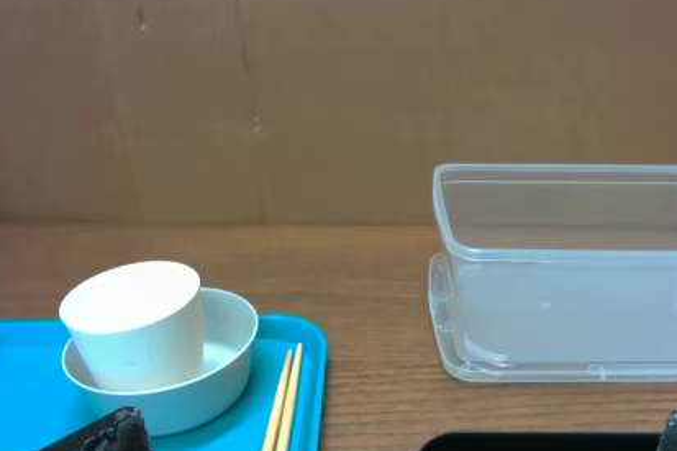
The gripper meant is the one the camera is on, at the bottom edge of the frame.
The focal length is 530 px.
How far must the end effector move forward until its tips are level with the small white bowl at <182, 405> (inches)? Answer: 7 inches
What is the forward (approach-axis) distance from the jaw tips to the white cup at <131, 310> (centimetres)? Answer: 20 centimetres
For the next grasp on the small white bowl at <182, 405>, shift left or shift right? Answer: Left
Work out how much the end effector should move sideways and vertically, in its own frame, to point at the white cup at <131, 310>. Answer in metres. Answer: Left: 0.16 metres, then down: 0.10 metres
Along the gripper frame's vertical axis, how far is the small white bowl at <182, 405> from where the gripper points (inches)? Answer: Down: 6 inches
